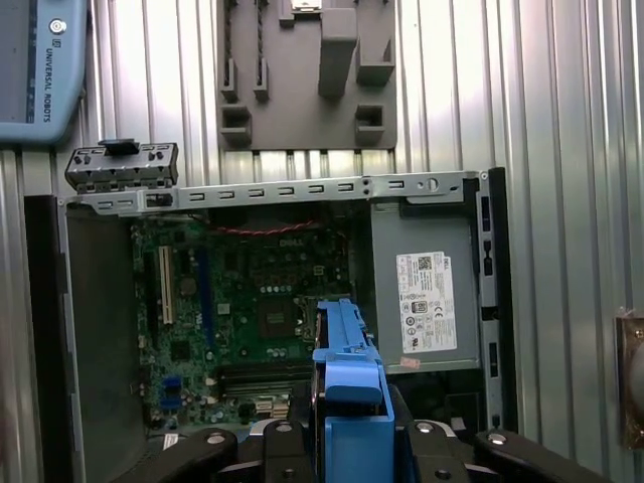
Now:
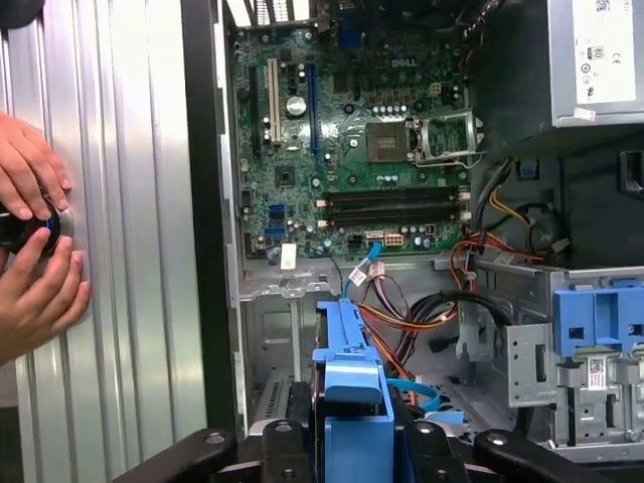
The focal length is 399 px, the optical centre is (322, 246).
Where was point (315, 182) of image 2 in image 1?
[209, 355]
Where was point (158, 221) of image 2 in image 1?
hidden
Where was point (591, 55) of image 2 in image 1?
[415, 309]
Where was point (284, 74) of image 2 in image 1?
[175, 259]
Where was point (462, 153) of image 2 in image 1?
hidden
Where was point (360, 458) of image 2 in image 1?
moved
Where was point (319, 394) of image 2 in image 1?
on the gripper
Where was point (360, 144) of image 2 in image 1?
[250, 320]
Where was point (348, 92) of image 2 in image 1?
[238, 271]
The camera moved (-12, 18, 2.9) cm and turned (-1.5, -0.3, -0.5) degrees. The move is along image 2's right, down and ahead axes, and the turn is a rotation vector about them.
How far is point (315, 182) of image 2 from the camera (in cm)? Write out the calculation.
Match in image 1: (209, 355)
Lens distortion: small
Corrected for the turn = (209, 355) rotated by (1.5, 0.3, 0.5) degrees = (211, 343)
Parallax in y = 343 - 182 = 161 px
Pixels from centre = 343 - 246 = 97 px
Depth = (focal length * move down - pixels from centre * move ahead) / parallax = (399 * 18 - 97 * 2.9) / 161 = (7182 - 281.3) / 161 = 6900.7 / 161 = 42.9 cm
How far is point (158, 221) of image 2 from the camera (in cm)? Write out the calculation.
Match in image 1: hidden, so can't triangulate
Estimated depth: about 44.3 cm
